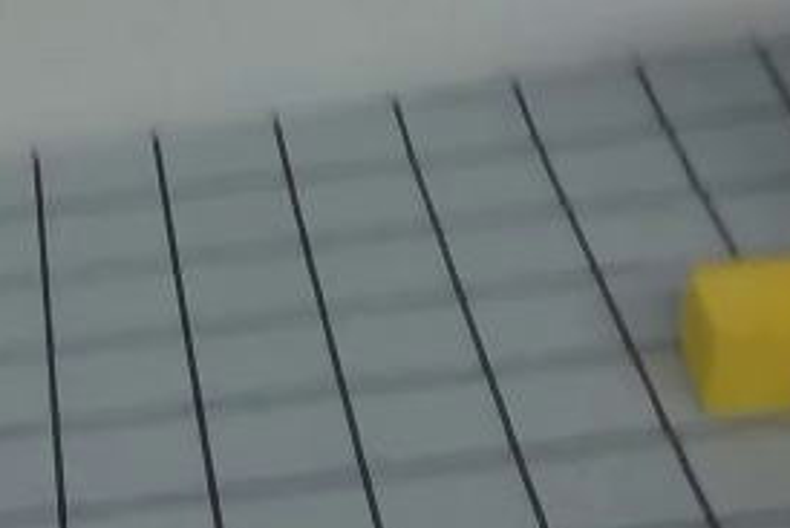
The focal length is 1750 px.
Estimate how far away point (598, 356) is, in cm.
64.5
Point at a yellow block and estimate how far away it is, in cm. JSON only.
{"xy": [759, 336], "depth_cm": 59.5}
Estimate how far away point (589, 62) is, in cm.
79.5
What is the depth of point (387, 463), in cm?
61.1
